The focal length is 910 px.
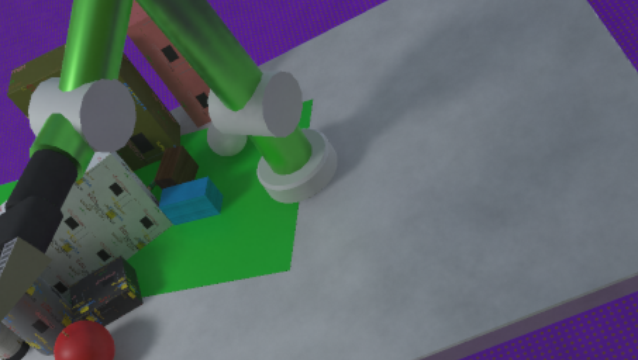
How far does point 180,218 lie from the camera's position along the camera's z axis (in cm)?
124.0

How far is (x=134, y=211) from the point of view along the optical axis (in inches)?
47.75

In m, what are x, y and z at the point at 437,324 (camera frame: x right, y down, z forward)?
(0.124, 0.152, 0.971)

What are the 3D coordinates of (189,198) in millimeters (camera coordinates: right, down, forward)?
(-173, 25, 1208)

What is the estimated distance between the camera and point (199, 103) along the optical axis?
52.92 inches

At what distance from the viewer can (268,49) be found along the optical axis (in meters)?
2.53

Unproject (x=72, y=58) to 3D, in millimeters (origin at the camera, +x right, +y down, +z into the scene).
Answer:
(-253, -125, 929)

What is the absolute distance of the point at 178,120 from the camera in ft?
4.63

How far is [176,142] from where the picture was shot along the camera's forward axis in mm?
1354

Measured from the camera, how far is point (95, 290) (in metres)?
1.18

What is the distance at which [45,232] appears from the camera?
835 mm

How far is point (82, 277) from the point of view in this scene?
1.23 meters
